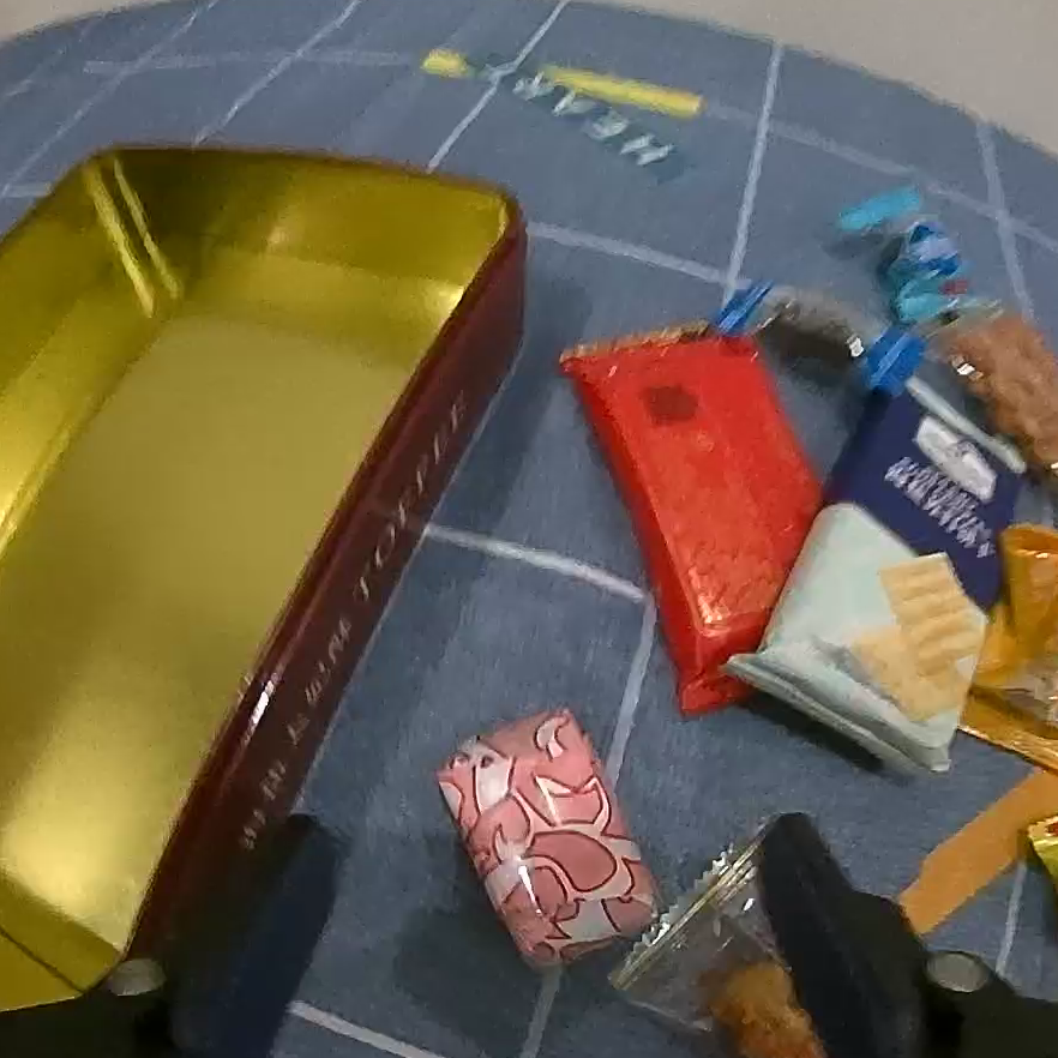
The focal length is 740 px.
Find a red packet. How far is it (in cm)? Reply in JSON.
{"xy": [717, 481], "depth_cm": 18.7}
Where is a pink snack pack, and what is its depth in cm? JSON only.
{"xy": [530, 801], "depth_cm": 14.7}
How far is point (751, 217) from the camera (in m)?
0.244
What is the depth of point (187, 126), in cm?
26.3
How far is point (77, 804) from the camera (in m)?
0.163
